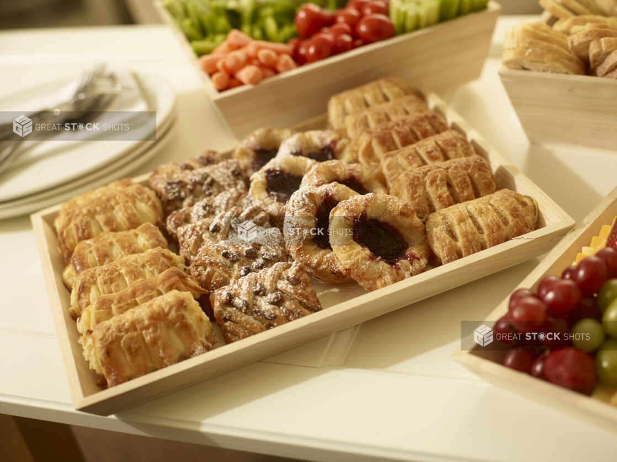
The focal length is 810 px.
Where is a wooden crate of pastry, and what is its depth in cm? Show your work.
Position in the image: (302, 326)
Edges: (65, 363), (565, 215)
Size in the image = sqrt((565 - 65)^2 + (363 - 215)^2) = 521 px
Physical size: about 33.8 cm
Depth = focal length * physical size / size in the image = 810 * 33.8 / 521 = 52.5 cm
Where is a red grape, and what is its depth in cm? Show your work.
Position in the image: (590, 274)
Edges: (585, 294), (595, 256)
Size in the image = sqrt((595 - 585)^2 + (294 - 256)^2) = 39 px
Physical size: about 2.3 cm
Depth = focal length * physical size / size in the image = 810 * 2.3 / 39 = 47.8 cm
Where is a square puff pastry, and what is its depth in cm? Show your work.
Position in the image: (148, 338)
Edges: (86, 359), (206, 317)
Size in the image = sqrt((206 - 86)^2 + (359 - 317)^2) = 127 px
Physical size: about 7.9 cm
Depth = focal length * physical size / size in the image = 810 * 7.9 / 127 = 50.4 cm
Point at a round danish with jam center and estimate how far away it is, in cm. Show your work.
Position in the image: (314, 230)
Edges: (313, 187), (318, 280)
Size in the image = sqrt((318 - 313)^2 + (280 - 187)^2) = 93 px
Physical size: about 6.5 cm
Depth = focal length * physical size / size in the image = 810 * 6.5 / 93 = 56.6 cm
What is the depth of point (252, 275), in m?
0.544
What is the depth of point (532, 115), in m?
0.661
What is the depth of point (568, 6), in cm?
66.6
